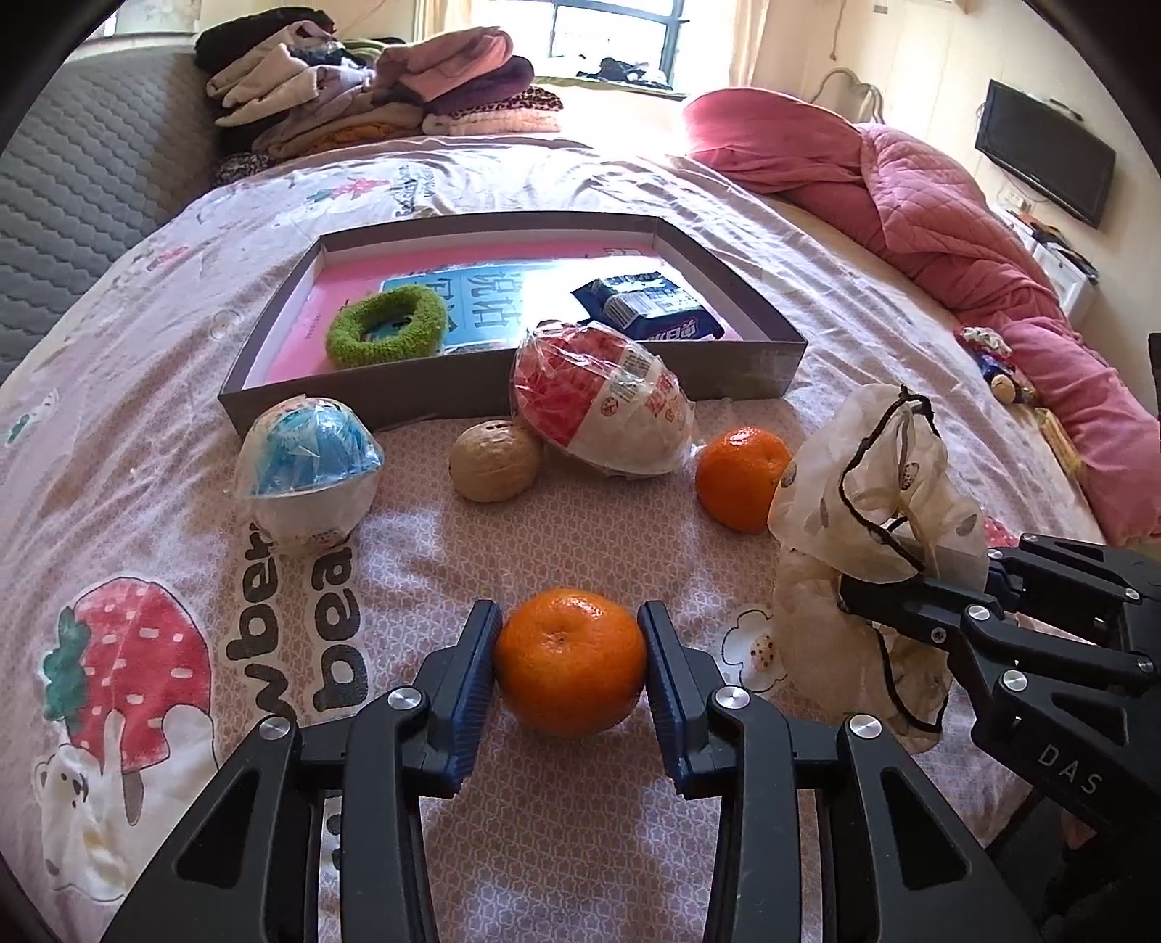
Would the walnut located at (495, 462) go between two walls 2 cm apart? no
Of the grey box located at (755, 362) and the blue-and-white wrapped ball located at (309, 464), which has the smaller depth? blue-and-white wrapped ball
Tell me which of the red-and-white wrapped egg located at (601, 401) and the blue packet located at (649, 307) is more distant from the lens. blue packet
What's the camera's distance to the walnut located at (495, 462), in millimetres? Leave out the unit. 148
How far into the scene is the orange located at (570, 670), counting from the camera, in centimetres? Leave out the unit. 9.5
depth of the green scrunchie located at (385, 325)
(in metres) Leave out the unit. 0.238
